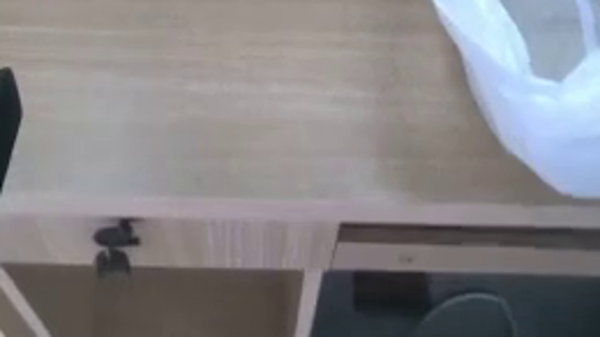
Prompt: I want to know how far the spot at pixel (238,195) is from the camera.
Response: around 463 mm

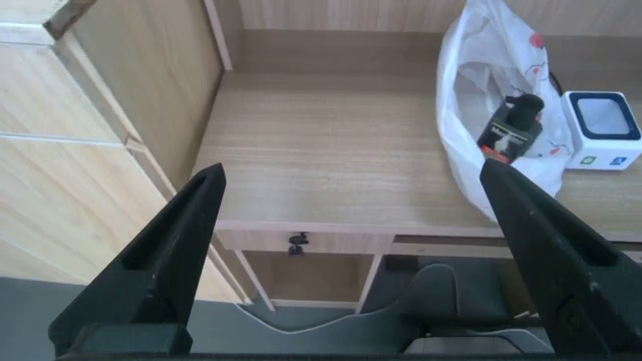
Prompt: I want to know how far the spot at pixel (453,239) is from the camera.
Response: around 524 mm

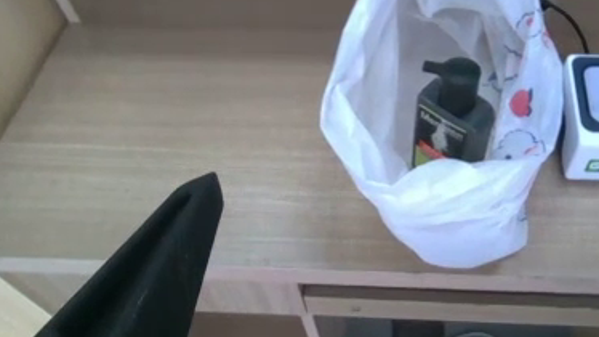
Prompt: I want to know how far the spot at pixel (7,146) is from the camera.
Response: around 588 mm

